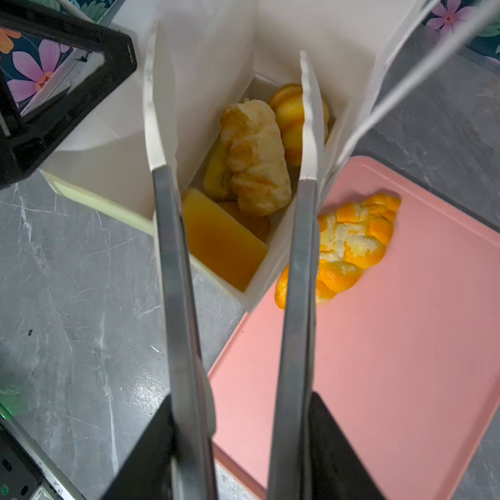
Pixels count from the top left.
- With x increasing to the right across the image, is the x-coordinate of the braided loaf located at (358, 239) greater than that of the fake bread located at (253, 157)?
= yes
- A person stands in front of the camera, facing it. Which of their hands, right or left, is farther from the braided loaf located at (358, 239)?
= right
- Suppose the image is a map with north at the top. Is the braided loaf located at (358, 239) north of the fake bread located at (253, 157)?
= no
